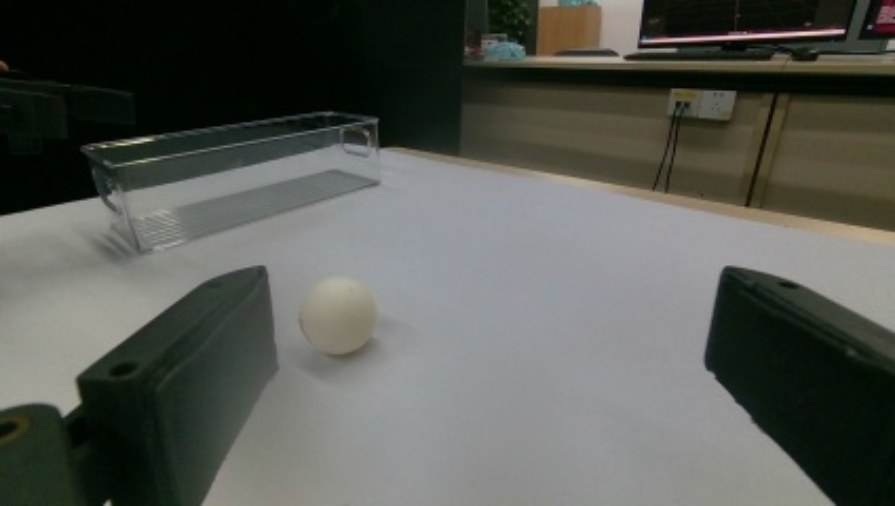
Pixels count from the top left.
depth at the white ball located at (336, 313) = 9 inches
